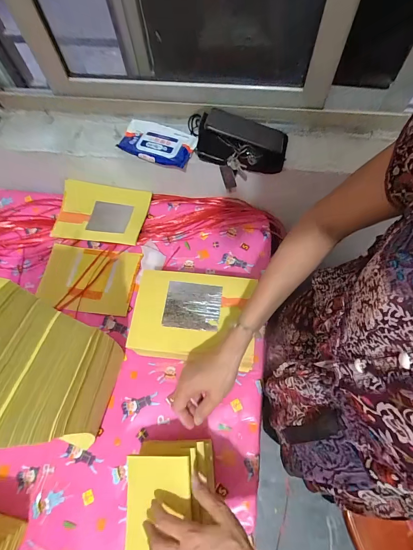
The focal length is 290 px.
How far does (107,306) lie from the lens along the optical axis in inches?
26.91

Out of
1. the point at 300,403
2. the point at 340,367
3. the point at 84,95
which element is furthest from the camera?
the point at 84,95

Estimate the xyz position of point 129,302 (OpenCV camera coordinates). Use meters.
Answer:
(-0.177, 0.062, 0.673)

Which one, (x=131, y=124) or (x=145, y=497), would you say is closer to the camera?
(x=145, y=497)

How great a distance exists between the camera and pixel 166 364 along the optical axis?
0.614 m

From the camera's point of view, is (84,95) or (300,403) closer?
(300,403)

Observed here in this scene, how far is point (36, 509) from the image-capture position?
1.725 ft

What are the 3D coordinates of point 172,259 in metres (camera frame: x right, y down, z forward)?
(-0.083, -0.037, 0.710)

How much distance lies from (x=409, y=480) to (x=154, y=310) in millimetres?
423

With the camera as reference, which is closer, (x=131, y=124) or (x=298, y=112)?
(x=298, y=112)

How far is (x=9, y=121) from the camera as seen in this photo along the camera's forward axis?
0.754 m

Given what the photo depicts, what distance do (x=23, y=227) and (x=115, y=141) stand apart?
330mm

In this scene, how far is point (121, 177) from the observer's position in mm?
749

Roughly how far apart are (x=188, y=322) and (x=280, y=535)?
3.497ft

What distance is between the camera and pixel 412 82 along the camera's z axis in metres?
0.569

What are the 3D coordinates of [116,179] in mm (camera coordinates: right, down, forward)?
(-234, -248, 758)

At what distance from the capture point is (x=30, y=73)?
83.2 centimetres

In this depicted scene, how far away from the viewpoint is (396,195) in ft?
0.941

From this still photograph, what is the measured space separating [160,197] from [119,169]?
0.394 ft

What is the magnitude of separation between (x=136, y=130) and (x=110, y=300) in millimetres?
411

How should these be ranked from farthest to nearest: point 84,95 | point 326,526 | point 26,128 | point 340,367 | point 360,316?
point 326,526
point 26,128
point 84,95
point 340,367
point 360,316

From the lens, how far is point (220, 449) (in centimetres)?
54.6

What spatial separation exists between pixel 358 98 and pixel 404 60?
86 mm
